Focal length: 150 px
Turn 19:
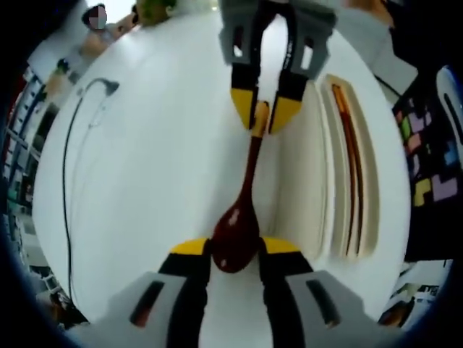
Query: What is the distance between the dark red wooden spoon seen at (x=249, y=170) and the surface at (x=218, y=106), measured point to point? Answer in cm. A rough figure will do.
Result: 9 cm
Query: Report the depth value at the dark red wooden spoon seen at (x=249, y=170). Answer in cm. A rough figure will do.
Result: 14 cm
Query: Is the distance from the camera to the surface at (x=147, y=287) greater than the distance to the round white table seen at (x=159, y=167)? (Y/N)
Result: N
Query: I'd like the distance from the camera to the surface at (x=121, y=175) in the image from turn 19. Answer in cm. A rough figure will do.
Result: 15 cm
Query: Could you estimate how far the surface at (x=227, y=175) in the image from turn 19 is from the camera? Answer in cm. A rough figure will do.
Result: 14 cm
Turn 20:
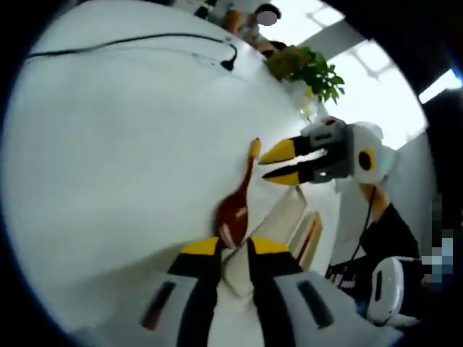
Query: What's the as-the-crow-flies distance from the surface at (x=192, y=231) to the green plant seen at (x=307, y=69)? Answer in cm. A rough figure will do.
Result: 95 cm
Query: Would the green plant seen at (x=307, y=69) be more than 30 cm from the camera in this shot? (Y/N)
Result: Y
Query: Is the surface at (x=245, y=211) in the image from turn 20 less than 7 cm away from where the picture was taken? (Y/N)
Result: N
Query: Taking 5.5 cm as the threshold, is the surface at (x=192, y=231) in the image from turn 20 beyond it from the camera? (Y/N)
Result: Y
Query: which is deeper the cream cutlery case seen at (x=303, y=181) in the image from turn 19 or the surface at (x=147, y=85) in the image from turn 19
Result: the surface at (x=147, y=85) in the image from turn 19
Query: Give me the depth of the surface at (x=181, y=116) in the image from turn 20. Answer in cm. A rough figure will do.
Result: 16 cm
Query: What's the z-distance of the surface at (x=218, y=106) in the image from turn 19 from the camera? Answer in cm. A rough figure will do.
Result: 17 cm
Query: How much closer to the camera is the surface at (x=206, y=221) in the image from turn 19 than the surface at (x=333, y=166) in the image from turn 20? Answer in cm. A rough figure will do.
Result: 5 cm
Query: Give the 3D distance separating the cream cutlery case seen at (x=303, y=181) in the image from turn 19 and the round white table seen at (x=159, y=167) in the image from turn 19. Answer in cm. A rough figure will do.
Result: 15 cm
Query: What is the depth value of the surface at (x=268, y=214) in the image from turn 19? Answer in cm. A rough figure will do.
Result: 13 cm
